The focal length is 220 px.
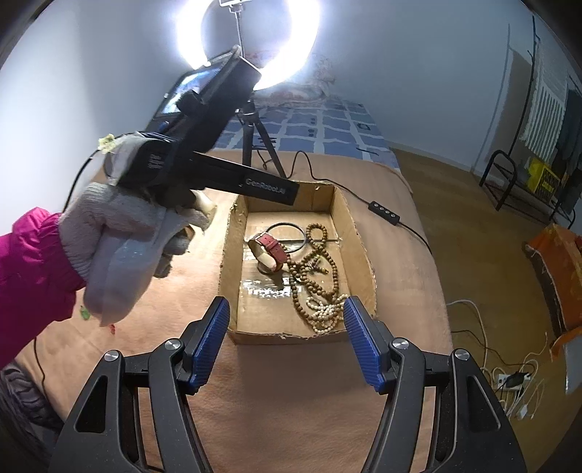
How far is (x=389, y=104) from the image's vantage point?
4.169 ft

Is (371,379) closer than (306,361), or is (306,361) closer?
(371,379)

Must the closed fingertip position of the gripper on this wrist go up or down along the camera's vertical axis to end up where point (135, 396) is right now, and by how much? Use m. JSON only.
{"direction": "down", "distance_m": 0.025}

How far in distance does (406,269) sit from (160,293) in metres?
0.392

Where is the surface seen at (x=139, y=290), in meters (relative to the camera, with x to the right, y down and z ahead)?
(-0.109, 0.036, 0.137)

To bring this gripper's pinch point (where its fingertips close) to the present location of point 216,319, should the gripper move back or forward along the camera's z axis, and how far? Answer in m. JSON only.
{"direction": "back", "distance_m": 0.031}

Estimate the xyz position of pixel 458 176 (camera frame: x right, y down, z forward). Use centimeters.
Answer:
(134.4, -51.1, 131.6)

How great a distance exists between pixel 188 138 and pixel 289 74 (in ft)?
0.924

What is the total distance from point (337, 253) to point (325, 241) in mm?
28

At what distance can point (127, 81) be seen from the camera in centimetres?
53.3

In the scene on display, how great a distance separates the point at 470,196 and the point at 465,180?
26.8 cm

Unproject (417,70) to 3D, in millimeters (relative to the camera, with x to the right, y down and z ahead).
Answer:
(918, -1198, 1015)

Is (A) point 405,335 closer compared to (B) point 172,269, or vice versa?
(A) point 405,335

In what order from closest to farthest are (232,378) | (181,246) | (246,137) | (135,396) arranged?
(135,396), (181,246), (232,378), (246,137)

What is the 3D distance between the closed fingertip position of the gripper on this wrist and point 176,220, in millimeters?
96

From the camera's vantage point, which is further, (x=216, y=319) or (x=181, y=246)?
(x=181, y=246)

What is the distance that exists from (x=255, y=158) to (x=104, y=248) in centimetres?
51.6

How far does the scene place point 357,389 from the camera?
21.4 centimetres

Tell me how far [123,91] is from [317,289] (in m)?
0.965

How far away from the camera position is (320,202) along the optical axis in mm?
404

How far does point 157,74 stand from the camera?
2.223 ft

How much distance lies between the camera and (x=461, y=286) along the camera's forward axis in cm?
67.8

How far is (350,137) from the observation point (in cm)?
75.8

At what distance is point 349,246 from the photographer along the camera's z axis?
1.056 ft

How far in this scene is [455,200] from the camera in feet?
3.573

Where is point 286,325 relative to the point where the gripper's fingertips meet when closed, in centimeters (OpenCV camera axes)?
(-0.1, 6.7, 13.6)

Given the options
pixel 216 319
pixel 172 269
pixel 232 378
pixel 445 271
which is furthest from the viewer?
pixel 445 271
